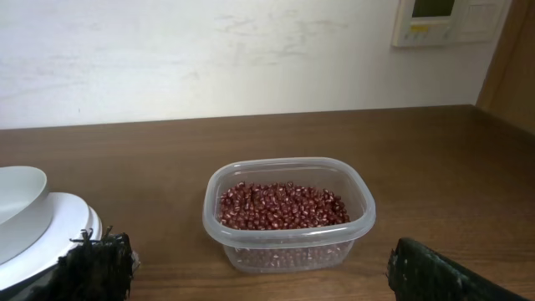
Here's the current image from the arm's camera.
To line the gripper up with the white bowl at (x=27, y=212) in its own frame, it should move 21.7 cm left and 8.2 cm down.
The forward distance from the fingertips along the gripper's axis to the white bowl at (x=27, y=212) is 12.5 cm.
